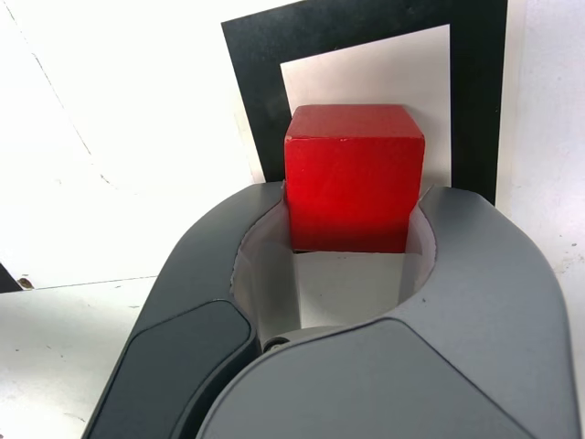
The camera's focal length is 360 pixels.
which is nearer, the red cube at (352,176) or the spot at pixel (101,175)
=> the red cube at (352,176)
the depth at the spot at pixel (401,163) in inches?
=> about 4.0 inches
the depth at the spot at pixel (430,402) in inches?
=> about 2.0 inches
For the log: distance between the spot at pixel (430,402) and the red cube at (352,176) in inches?
=> about 2.6 inches
